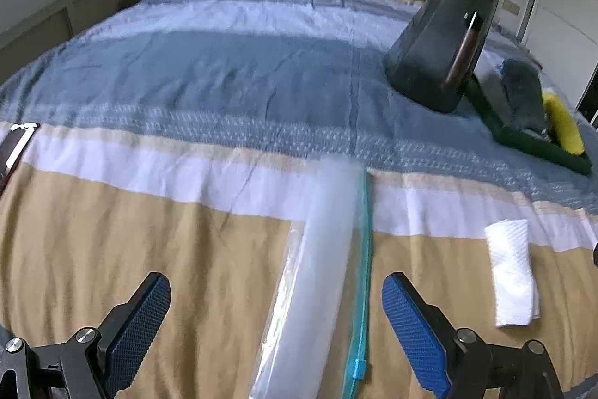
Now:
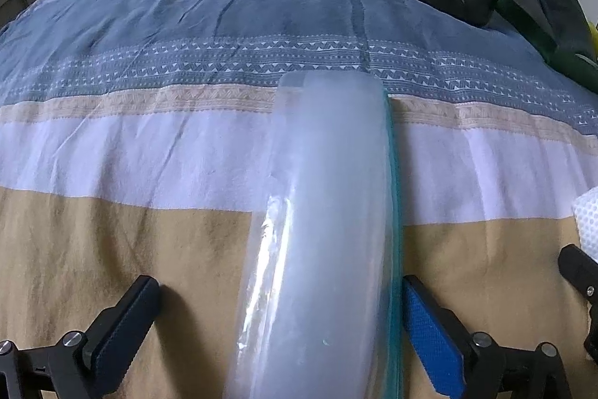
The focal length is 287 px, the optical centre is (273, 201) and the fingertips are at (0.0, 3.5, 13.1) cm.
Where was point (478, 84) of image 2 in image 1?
[421, 161]
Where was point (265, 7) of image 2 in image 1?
[297, 100]
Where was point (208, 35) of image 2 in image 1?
[261, 117]
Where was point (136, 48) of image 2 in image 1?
[213, 116]
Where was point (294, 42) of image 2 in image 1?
[313, 130]
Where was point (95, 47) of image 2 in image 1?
[178, 104]
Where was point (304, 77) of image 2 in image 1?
[320, 158]
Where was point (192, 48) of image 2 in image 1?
[252, 124]
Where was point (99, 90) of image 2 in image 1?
[191, 139]
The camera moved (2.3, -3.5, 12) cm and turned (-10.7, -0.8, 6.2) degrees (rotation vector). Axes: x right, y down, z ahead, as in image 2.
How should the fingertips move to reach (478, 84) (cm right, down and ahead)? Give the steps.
Same point in image 1: (421, 161)
Lens distortion: too large to triangulate
Depth by eye ~ 13.9 cm
Right of the camera ~ 13.3 cm
Down from the camera ~ -7.6 cm
From the fingertips = (right, down, depth) - fingertips = (13.3, -7.6, 13.9) - (0.0, 3.5, 13.1) = (13.3, -11.1, 0.8) cm
Would the fingertips close on that exact spot? no
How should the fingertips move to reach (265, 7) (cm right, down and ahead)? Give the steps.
Same point in image 1: (297, 100)
Lens distortion: too large to triangulate
Depth by eye ~ 18.7 cm
Right of the camera ~ -0.6 cm
Down from the camera ~ -15.2 cm
From the fingertips = (right, down, depth) - fingertips = (-0.6, -15.2, 18.7) - (0.0, 3.5, 13.1) = (-0.6, -18.7, 5.6) cm
Would the fingertips close on that exact spot? no
